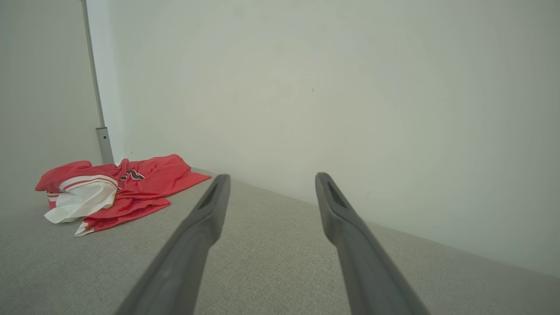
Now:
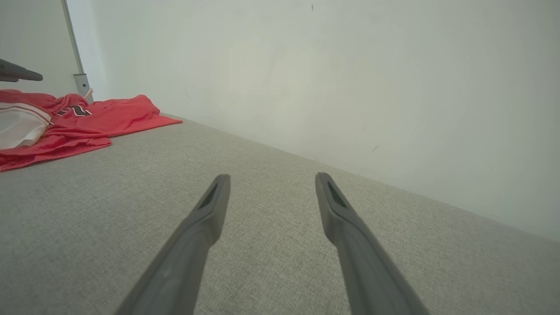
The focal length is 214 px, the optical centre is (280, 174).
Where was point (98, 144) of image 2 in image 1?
[160, 204]
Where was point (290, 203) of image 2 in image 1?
[317, 246]
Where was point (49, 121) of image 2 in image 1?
[117, 187]
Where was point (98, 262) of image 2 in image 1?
[209, 295]
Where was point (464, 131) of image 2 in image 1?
[432, 181]
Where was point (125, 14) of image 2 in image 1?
[150, 81]
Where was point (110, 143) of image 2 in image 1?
[169, 203]
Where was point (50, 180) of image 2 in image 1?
[140, 237]
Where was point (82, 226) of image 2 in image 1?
hidden
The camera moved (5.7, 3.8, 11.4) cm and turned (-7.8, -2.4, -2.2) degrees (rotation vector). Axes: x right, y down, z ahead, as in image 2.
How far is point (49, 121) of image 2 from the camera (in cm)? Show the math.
Same point in image 1: (117, 187)
Lens distortion: too large to triangulate
Estimated depth ≈ 32.2 cm
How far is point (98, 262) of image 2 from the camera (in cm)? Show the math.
Same point in image 1: (209, 295)
Lens distortion: too large to triangulate
Estimated depth ≈ 15.3 cm
